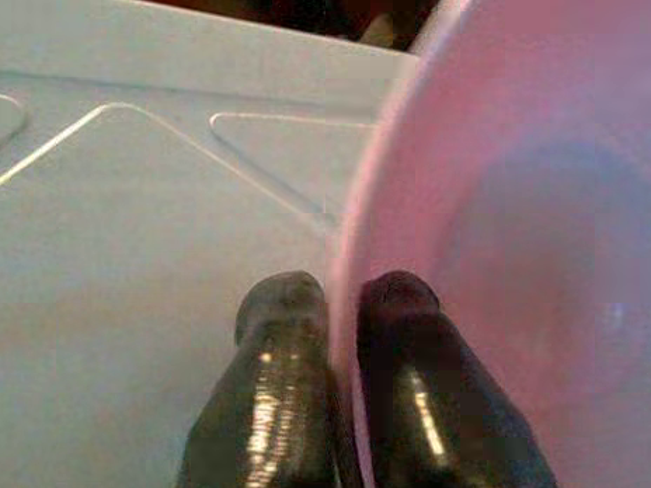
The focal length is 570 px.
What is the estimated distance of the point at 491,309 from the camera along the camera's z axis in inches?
5.03

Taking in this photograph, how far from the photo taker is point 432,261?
0.391ft

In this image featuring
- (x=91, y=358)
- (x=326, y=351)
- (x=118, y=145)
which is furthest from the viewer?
(x=118, y=145)

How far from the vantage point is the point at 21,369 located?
89 mm

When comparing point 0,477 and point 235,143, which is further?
point 235,143

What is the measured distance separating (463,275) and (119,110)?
82mm

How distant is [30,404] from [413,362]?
2.40 inches

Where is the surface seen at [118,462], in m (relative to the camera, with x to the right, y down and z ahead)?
(-0.033, 0.035, 0.089)

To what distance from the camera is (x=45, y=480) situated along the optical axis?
8.3cm

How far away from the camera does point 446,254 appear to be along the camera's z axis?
0.121 meters

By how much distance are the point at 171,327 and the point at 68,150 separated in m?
0.040

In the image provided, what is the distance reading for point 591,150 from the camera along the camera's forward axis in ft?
0.407

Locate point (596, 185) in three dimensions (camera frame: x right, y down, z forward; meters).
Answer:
(0.061, -0.013, 0.128)

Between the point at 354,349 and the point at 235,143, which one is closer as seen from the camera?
the point at 354,349

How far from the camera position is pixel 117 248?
0.348ft

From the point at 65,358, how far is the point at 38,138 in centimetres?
4.4

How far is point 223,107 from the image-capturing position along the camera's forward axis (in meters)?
0.136

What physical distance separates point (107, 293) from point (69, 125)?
0.120 feet

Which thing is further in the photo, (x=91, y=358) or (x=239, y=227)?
(x=239, y=227)

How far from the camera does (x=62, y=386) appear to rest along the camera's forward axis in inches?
3.57

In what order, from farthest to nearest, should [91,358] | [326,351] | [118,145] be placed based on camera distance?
[118,145] → [91,358] → [326,351]

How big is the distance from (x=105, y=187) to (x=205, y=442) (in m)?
0.066

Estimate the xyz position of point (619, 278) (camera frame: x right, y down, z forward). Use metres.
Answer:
(0.071, 0.008, 0.135)
